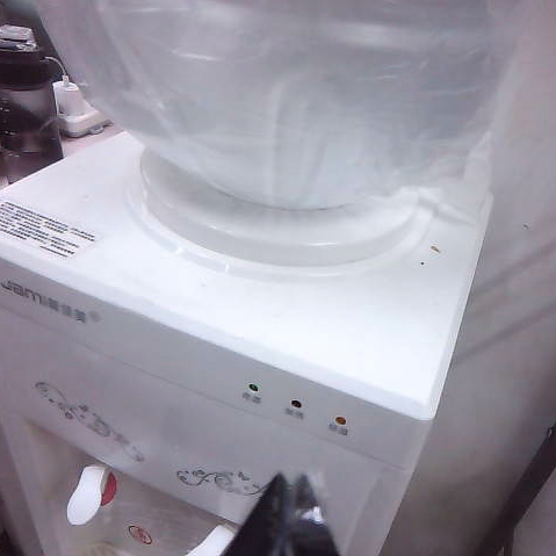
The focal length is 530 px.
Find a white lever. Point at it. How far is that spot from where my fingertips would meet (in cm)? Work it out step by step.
Where the fingertips would meet: pixel (284, 481), depth ≈ 9.6 cm
White lever: pixel (84, 506), depth ≈ 34.5 cm
Ahead = object depth − fingertip depth = 34.5 − 9.6 = 24.9 cm
Right of the fingertips ≈ -15.4 cm
Down from the fingertips ≈ 11.3 cm
Straight-line distance = √(ahead² + right² + down²) = √(24.9² + (-15.4)² + 11.3²) = 31.4 cm
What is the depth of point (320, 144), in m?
0.25
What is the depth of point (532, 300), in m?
0.52
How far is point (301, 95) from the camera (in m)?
0.23
